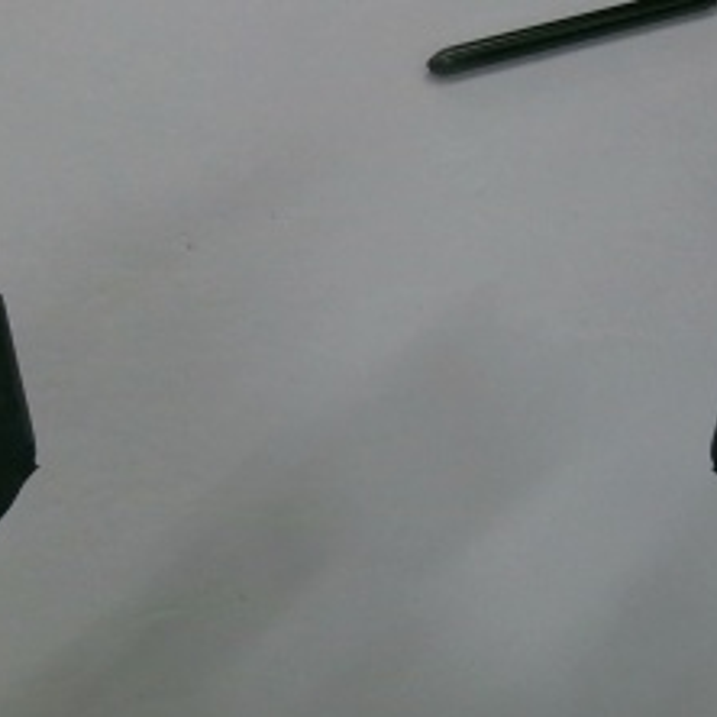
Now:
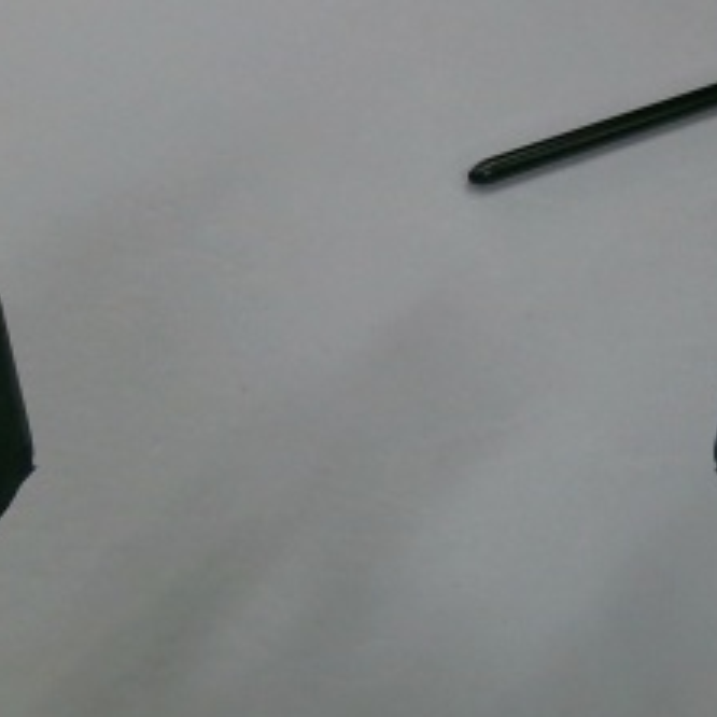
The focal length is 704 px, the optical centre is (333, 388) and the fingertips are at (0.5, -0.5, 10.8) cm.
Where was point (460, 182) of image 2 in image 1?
[420, 70]
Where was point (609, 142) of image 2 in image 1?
[575, 40]
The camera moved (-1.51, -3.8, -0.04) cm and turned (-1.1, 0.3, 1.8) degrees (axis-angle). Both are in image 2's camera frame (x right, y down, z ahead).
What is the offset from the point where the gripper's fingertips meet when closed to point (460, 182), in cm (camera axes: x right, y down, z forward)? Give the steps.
Match in image 1: (420, 70)
Lens distortion: small
With the camera's turn undone = (420, 70) rotated by (1.1, -0.3, -1.8) degrees = (407, 51)
Shift in y = 51 − 182 = -131 px
Pixels from centre = 51 − 388 = -337 px
Depth = (focal length × move down − pixels from centre × move ahead) / shift = (704 × (-3.8) − (-337) × (-0.04)) / (-131) = (-2675.2 − 13.48) / (-131) = -2688.68 / (-131) = 20.5 cm
Right of the camera = (x − centre x) × depth / focal length = (460 − 333) × 20.5 / 704 = 3.7 cm
Down from the camera = (y − centre y) × depth / focal length = (182 − 388) × 20.5 / 704 = -6.0 cm
From the fingertips = (right, down, depth) − fingertips = (3.7, -6.0, 20.5) − (0.5, -0.5, 10.8) = (3.2, -5.5, 9.7) cm
Between the fingers? no
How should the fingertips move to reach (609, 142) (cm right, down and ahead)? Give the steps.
Match in image 1: (575, 40)
Lens distortion: small
With the camera's turn undone = (575, 40) rotated by (1.1, -0.3, -1.8) degrees = (562, 16)
Shift in y = 16 − 142 = -126 px
Pixels from centre = 16 − 388 = -372 px
Depth = (focal length × move down − pixels from centre × move ahead) / shift = (704 × (-3.8) − (-372) × (-0.04)) / (-126) = (-2675.2 − 14.88) / (-126) = -2690.08 / (-126) = 21.3 cm
Right of the camera = (x − centre x) × depth / focal length = (609 − 333) × 21.3 / 704 = 8.4 cm
Down from the camera = (y − centre y) × depth / focal length = (142 − 388) × 21.3 / 704 = -7.4 cm
From the fingertips = (right, down, depth) − fingertips = (8.4, -7.4, 21.3) − (0.5, -0.5, 10.8) = (7.9, -6.9, 10.5) cm
Between the fingers? no
